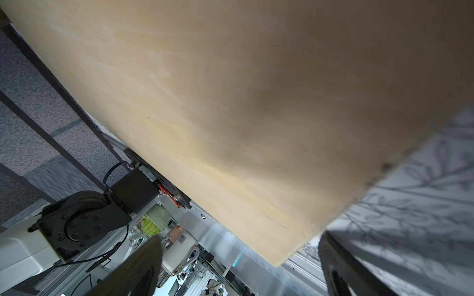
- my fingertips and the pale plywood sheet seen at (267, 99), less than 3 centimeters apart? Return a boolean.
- False
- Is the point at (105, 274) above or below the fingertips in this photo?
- Below
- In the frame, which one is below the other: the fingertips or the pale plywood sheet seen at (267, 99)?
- The fingertips
